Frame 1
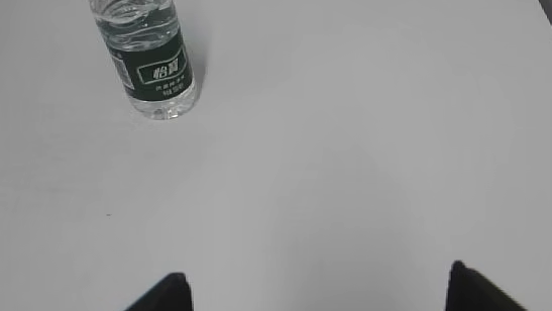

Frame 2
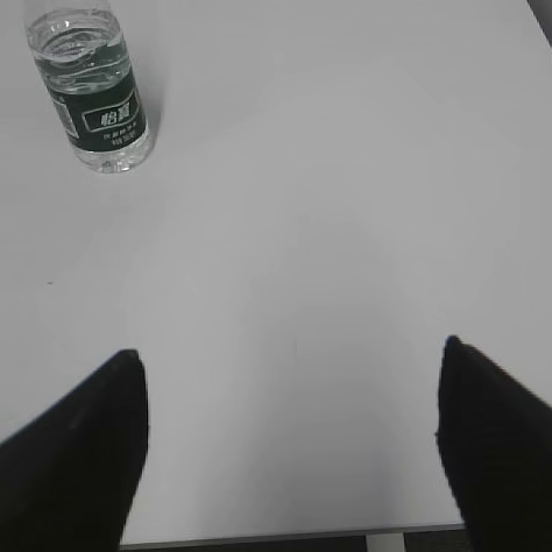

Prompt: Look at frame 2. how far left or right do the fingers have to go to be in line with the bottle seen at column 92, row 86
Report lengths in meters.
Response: 0.127 m to the left

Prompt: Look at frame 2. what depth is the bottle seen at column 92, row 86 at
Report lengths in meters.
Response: 0.379 m

